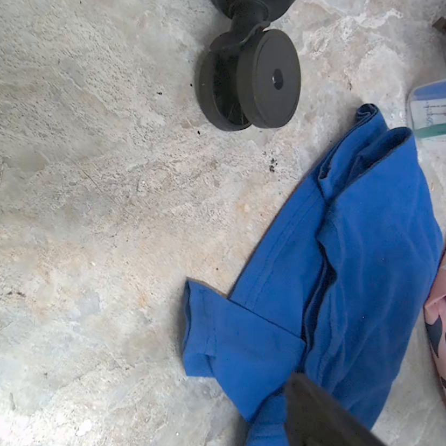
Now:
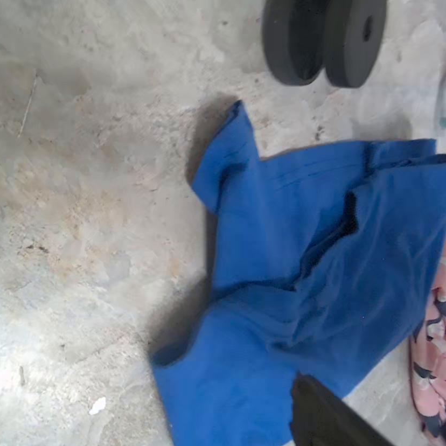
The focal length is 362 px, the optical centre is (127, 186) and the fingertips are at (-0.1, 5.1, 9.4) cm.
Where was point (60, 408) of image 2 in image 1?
[48, 429]
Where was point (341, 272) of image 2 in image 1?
[327, 297]
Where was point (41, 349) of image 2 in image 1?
[27, 377]
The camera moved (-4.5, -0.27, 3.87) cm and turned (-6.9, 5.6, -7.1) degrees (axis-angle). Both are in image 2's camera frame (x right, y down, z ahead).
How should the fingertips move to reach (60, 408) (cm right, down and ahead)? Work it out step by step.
Same point in image 1: (48, 429)
Lens distortion: small
With the camera's turn undone = (48, 429) rotated by (6.9, -5.6, 7.1) degrees = (-9, 363)
Shift in x = -9 − 60 = -69 px
Pixels from centre = -9 − 127 = -136 px
Depth = (focal length × move right − pixels from centre × move ahead) / shift = (362 × (-4.5) − (-136) × 3.87) / (-69) = (-1629 − (-526.32)) / (-69) = -1102.68 / (-69) = 16.0 cm
Right of the camera ≈ -2.9 cm
Down from the camera ≈ 9.2 cm
Offset = (right, down, depth) − fingertips = (-2.9, 9.2, 16.0) − (-0.1, 5.1, 9.4) = (-2.8, 4.1, 6.6) cm
Is that point where the fingertips would close? no
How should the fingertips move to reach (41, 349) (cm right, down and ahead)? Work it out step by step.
Same point in image 1: (27, 377)
Lens distortion: small
With the camera's turn undone = (27, 377) rotated by (6.9, -5.6, 7.1) degrees = (-26, 314)
Shift in x = -26 − 41 = -67 px
Pixels from centre = -26 − 127 = -153 px
Depth = (focal length × move right − pixels from centre × move ahead) / shift = (362 × (-4.5) − (-153) × 3.87) / (-67) = (-1629 − (-592.11)) / (-67) = -1036.89 / (-67) = 15.5 cm
Right of the camera ≈ -3.7 cm
Down from the camera ≈ 6.5 cm
Offset = (right, down, depth) − fingertips = (-3.7, 6.5, 15.5) − (-0.1, 5.1, 9.4) = (-3.6, 1.4, 6.1) cm
Is that point where the fingertips would close? no
